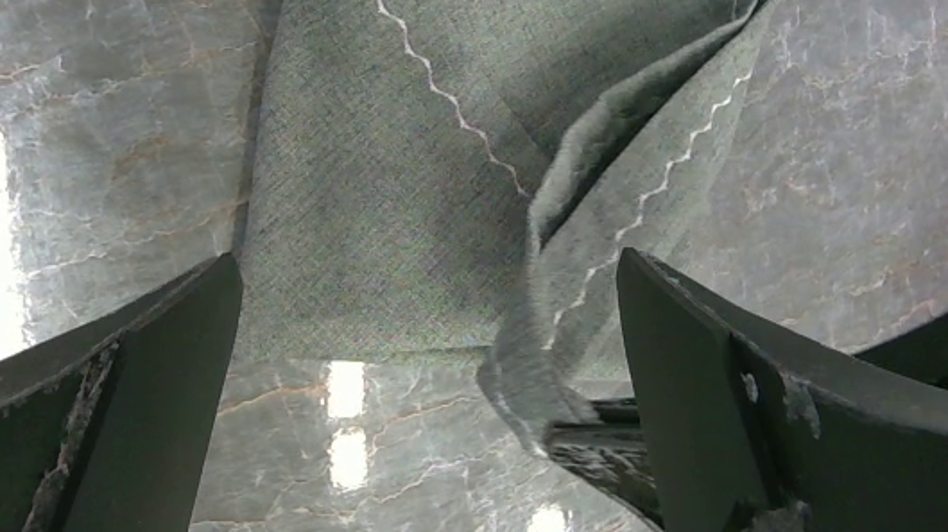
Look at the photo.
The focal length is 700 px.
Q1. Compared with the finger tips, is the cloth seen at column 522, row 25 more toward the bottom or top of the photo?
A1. top

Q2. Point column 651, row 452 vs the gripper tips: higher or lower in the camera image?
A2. lower

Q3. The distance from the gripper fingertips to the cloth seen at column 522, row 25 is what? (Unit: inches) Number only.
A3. 8.2

